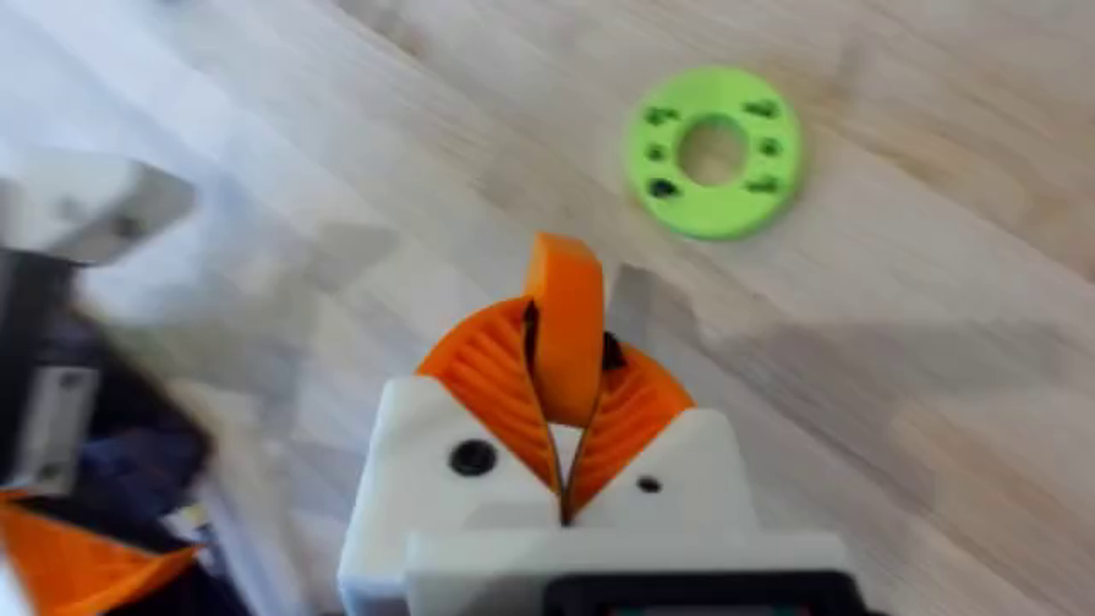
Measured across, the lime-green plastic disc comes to 8.8 cm.
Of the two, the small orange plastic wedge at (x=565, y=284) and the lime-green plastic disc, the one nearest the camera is the small orange plastic wedge.
